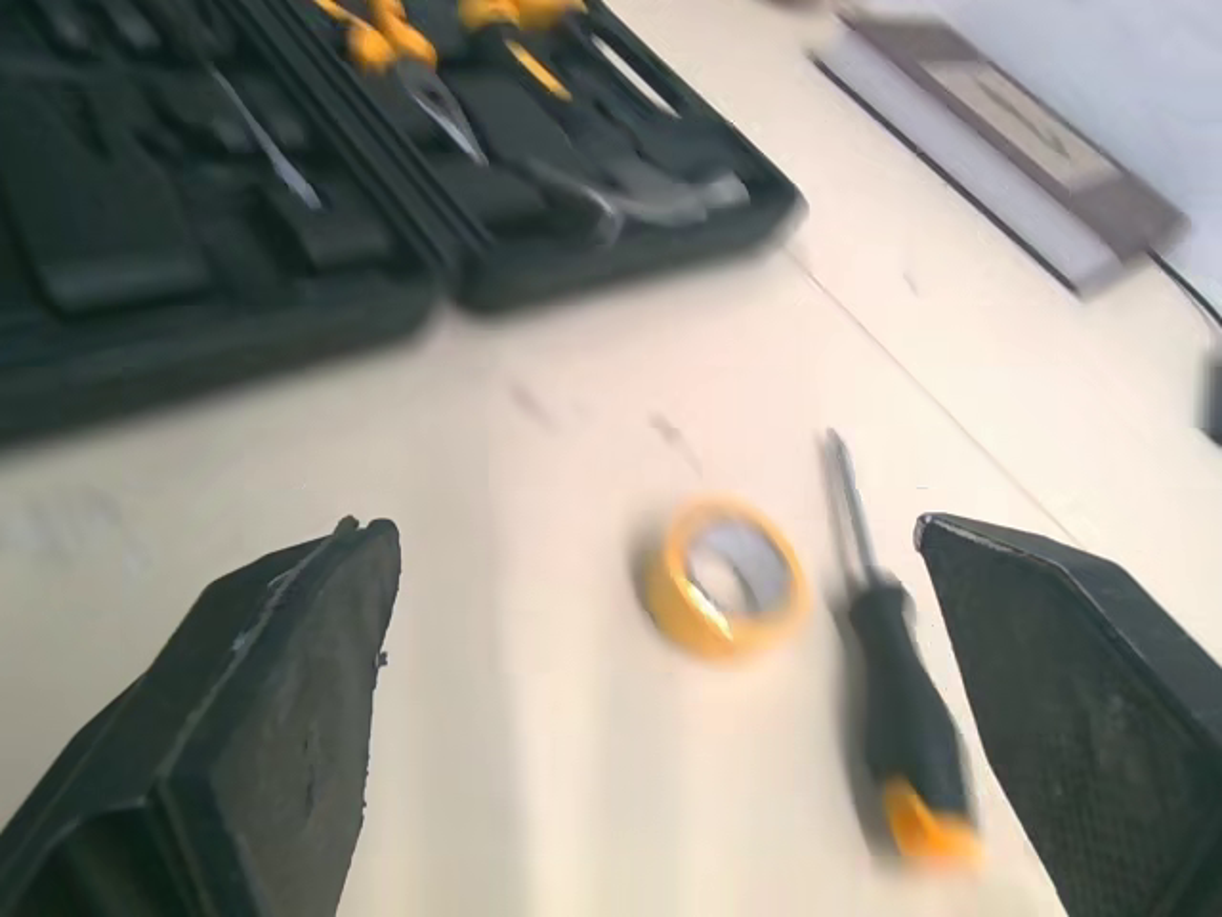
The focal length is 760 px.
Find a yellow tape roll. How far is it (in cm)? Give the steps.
Location: (728, 593)
Endpoints: (669, 529), (778, 639)
Span in pixels = √((778 - 669)² + (639 - 529)²) = 155 px
Real span ≈ 4.2 cm
Depth = focal length × real span / span in pixels = 760 × 4.2 / 155 = 20.6 cm
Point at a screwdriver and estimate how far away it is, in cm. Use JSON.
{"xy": [913, 759], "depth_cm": 19.5}
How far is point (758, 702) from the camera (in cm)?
20.9
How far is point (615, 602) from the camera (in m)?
0.21
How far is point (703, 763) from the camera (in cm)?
19.2
